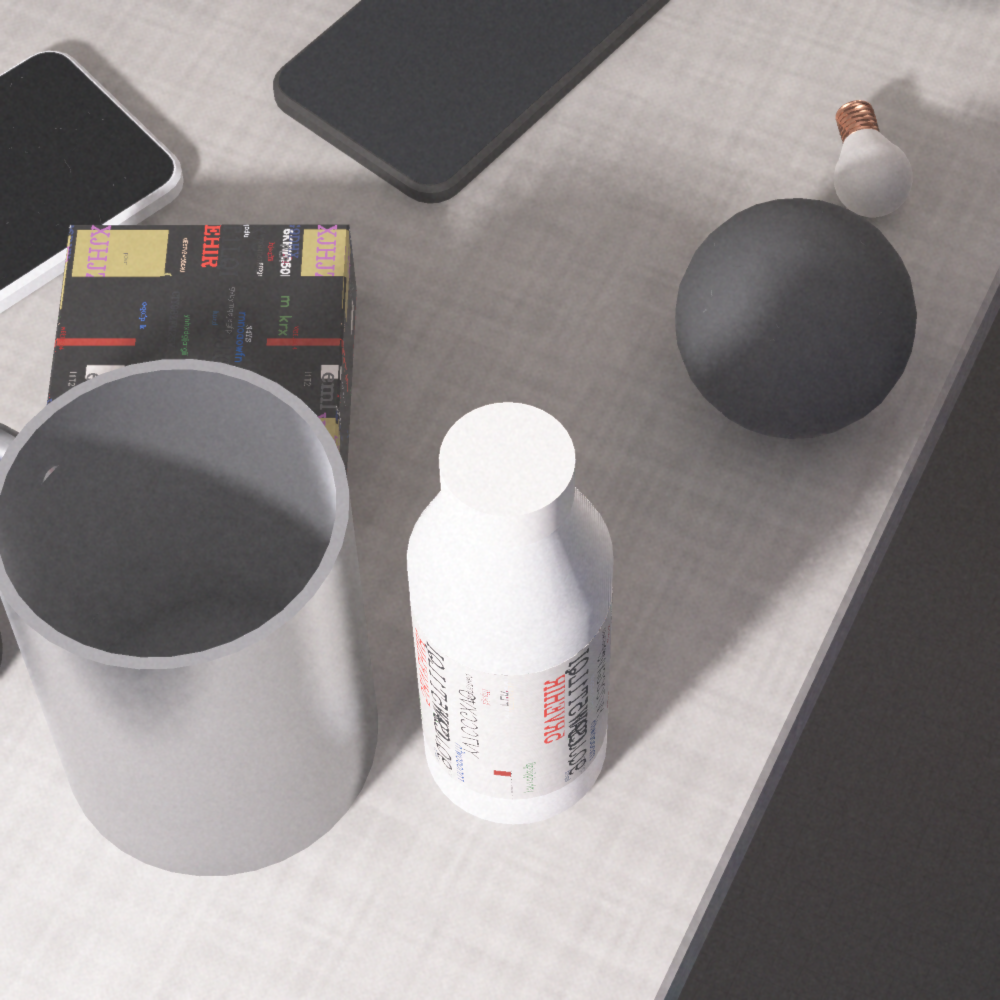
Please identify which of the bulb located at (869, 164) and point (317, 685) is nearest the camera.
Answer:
Point (317, 685).
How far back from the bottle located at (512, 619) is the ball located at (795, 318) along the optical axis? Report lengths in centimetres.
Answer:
9.6 cm.
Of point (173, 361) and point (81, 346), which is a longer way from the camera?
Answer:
Point (81, 346).
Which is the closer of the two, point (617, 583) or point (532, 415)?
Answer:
Point (532, 415).
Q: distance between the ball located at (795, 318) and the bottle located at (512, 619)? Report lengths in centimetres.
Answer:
14.4 cm.
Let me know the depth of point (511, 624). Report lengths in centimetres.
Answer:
58.0 cm.
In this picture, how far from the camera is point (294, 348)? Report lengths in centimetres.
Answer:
70.6 cm.
